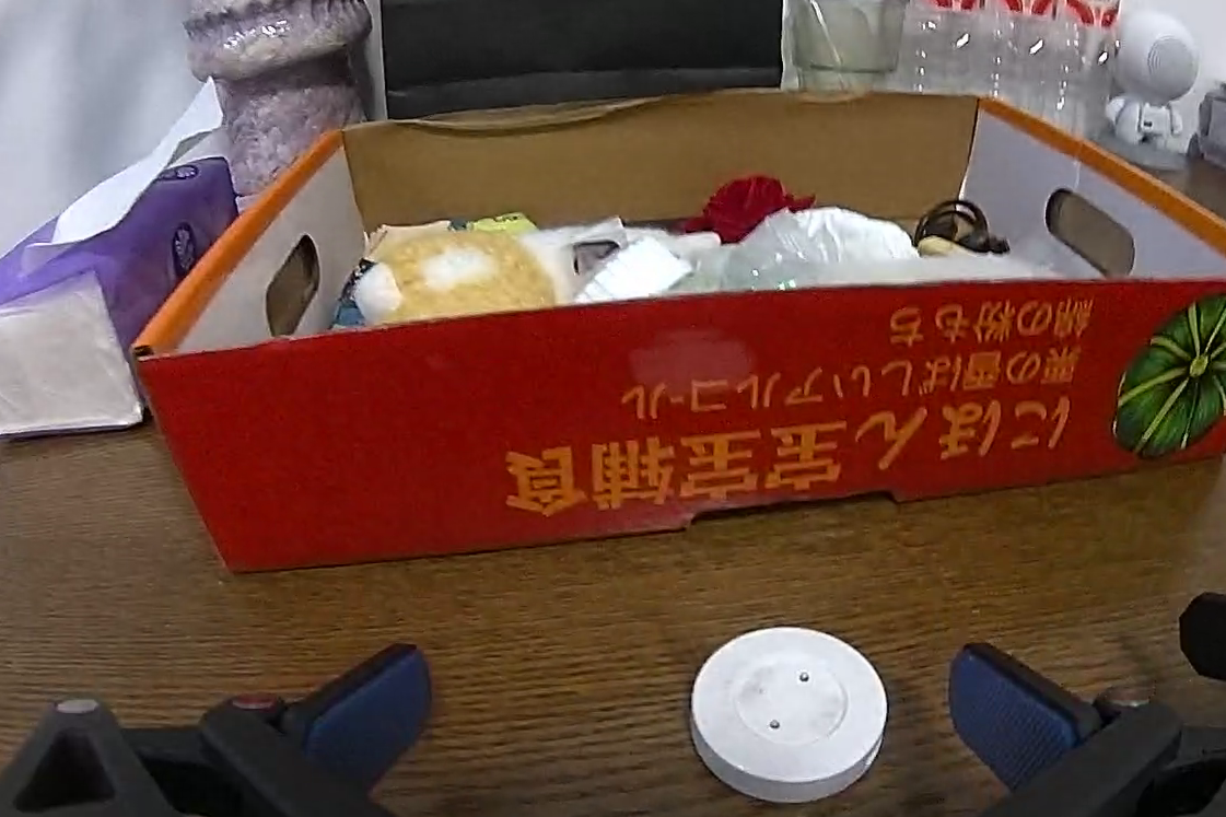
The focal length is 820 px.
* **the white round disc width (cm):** 4.0
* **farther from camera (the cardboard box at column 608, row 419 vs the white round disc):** cardboard box
